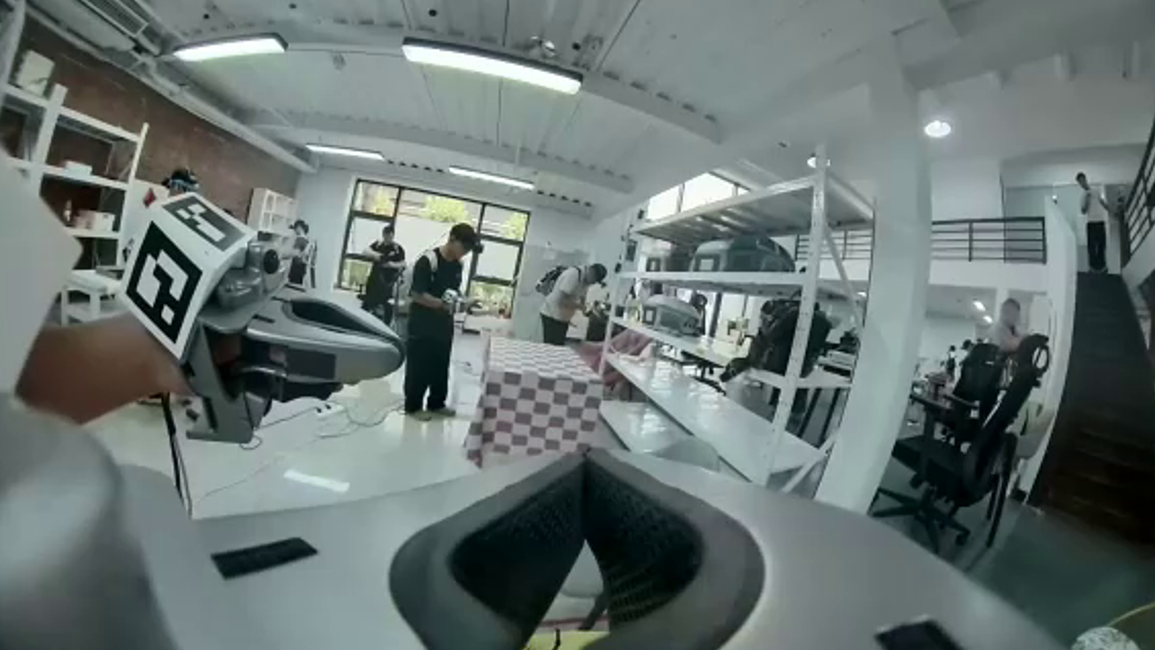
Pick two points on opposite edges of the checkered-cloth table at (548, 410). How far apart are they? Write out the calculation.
Actual size ~ 63.8 cm
Endpoints: (478, 397), (597, 420)
Size in pixels = sqrt((597 - 478)**2 + (420 - 397)**2) = 121 px
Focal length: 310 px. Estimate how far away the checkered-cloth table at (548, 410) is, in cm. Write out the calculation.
Distance from the camera = focal length * actual size / size in pixels = 310 * 63.8 / 121 = 163.5 cm
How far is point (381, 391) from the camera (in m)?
2.343
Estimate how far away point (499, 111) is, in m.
2.851
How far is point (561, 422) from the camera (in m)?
1.573
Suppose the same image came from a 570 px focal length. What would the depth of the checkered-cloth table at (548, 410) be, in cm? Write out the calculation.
Distance from the camera = focal length * actual size / size in pixels = 570 * 63.8 / 121 = 300.5 cm
